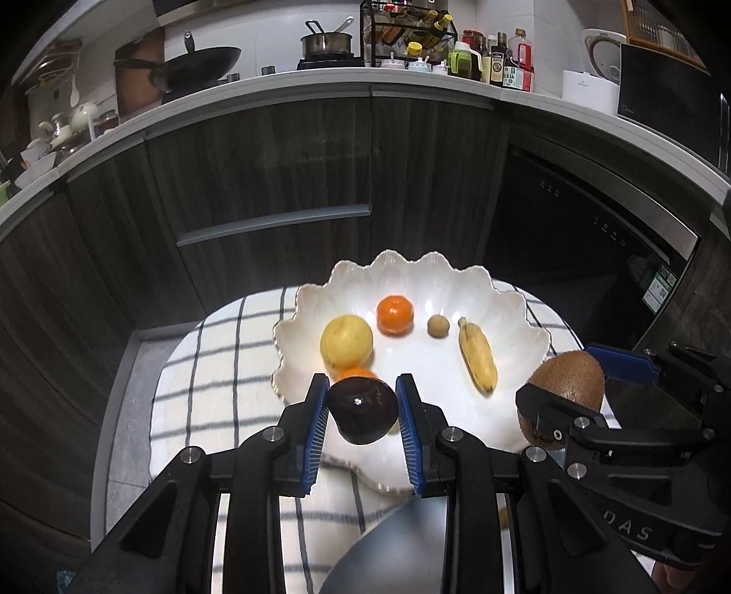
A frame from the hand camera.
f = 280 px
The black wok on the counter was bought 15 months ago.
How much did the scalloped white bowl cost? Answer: Can't tell from the photo.
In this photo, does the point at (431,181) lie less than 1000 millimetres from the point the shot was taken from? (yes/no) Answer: Yes.
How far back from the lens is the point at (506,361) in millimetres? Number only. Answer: 289
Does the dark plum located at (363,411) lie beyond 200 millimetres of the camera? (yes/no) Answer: No.
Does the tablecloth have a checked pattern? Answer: Yes, it has dark lines crossing on a white background.
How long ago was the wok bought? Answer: The wok was bought 15 months ago.
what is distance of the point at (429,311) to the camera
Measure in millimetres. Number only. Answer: 362
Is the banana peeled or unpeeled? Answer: Unpeeled.
